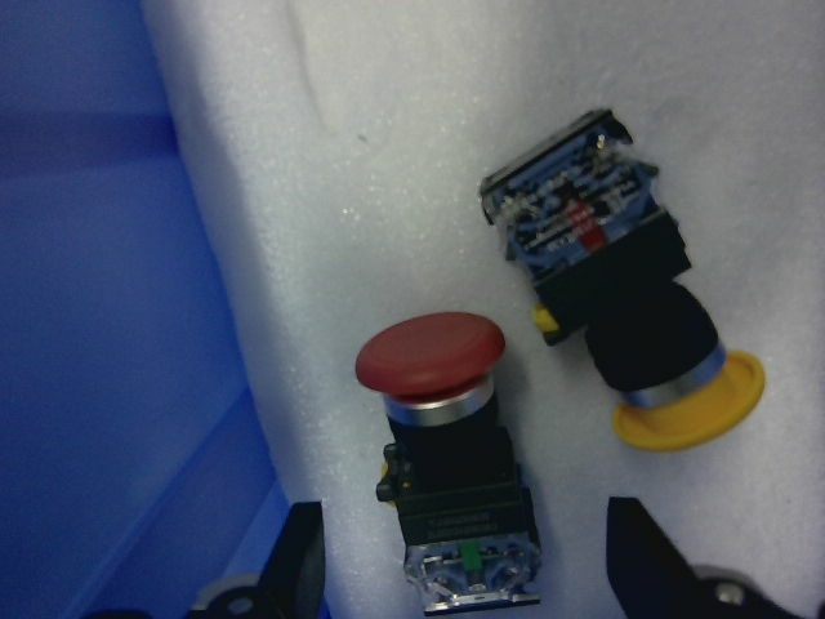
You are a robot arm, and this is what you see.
If fog creeps into the image from the top edge, which of the red button @ (433, 355) or the foam is swallowed first?
A) the foam
B) the red button
-> A
If a gradient fades the image to black at its bottom edge, which of the red button @ (433, 355) or the foam would be dimmed more?
A) the red button
B) the foam
-> A
